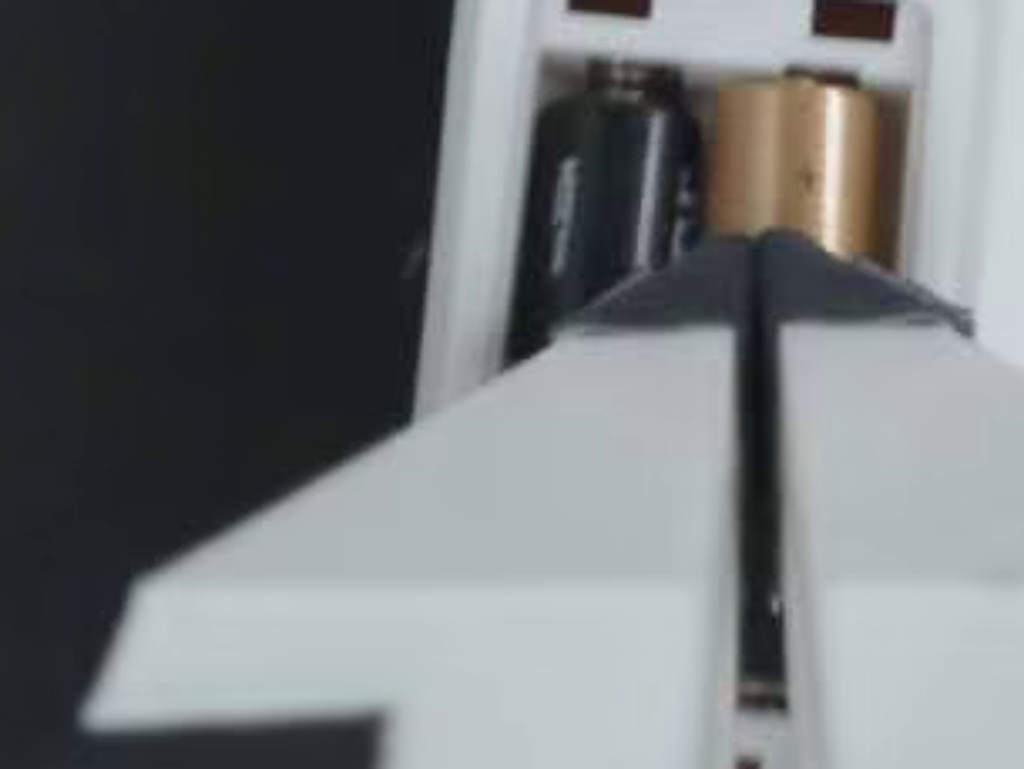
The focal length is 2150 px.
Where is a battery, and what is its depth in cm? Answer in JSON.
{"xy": [609, 189], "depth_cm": 17.3}
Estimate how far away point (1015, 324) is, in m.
0.20
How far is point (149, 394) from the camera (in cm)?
19.3
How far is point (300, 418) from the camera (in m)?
0.19
